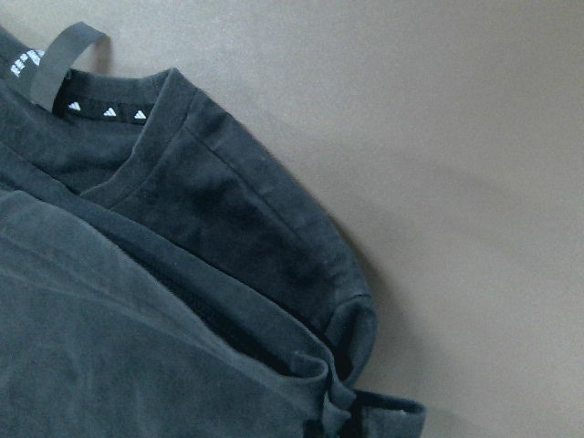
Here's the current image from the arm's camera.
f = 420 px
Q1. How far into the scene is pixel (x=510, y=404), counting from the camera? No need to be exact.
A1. ~8in

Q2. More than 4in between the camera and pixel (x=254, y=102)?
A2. yes

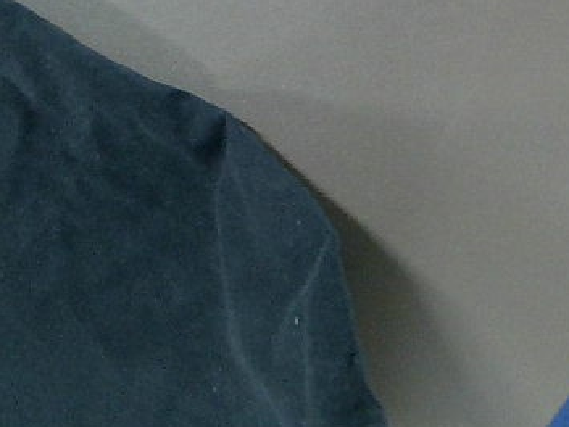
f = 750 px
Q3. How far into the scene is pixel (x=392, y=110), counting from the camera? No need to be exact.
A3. ~9in

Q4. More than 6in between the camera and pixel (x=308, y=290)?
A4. yes

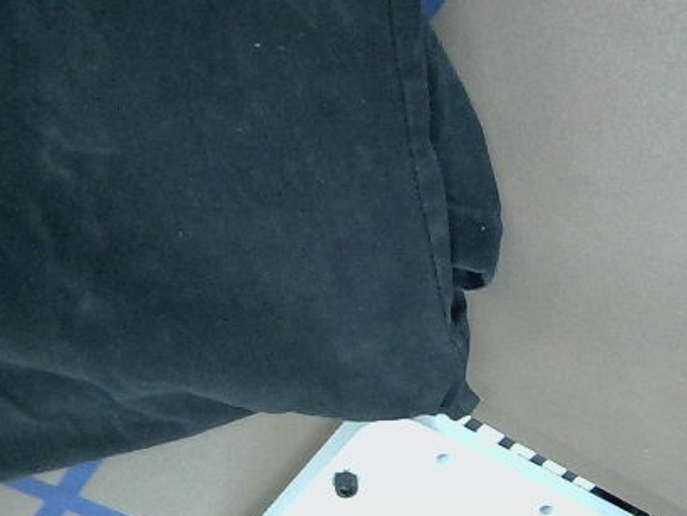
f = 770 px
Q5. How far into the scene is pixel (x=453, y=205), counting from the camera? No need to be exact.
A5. ~11in

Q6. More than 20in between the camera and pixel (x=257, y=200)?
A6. no

